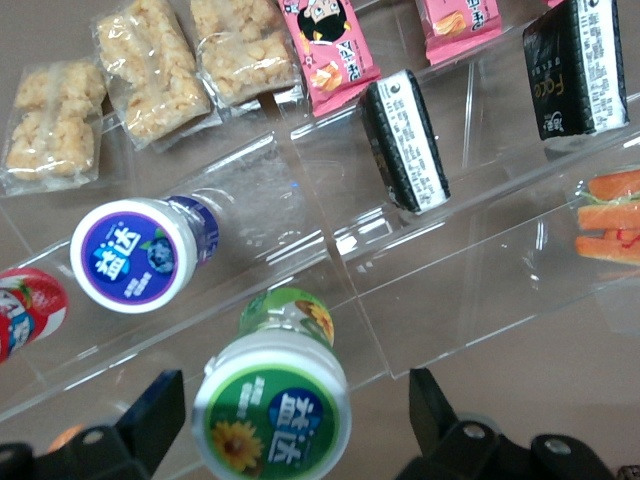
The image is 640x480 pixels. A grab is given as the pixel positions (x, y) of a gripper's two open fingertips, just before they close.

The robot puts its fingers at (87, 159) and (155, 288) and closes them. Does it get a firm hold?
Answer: No

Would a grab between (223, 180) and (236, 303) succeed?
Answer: No

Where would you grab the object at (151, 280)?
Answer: [[120, 182], [185, 309]]

